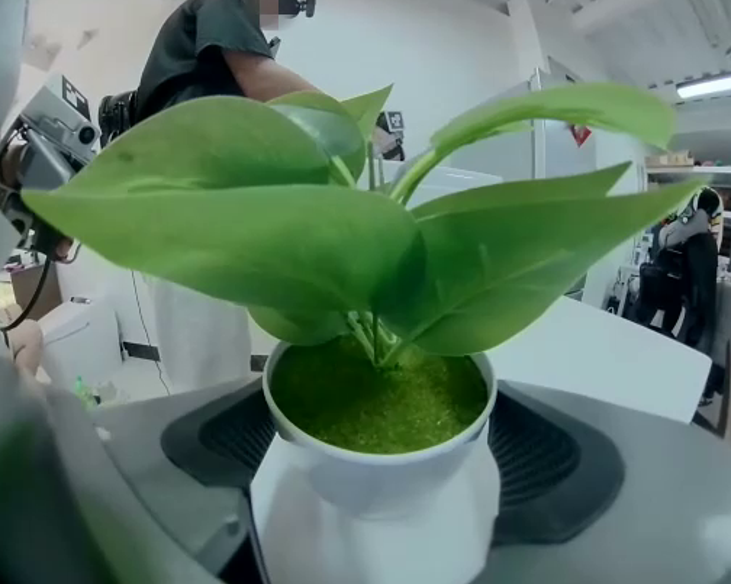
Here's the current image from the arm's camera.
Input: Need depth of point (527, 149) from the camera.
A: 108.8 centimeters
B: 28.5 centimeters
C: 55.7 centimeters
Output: C
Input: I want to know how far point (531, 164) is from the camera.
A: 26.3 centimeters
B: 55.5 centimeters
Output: B
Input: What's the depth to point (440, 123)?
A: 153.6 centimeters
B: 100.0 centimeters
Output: B
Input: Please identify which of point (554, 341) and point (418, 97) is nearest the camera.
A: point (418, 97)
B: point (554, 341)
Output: B
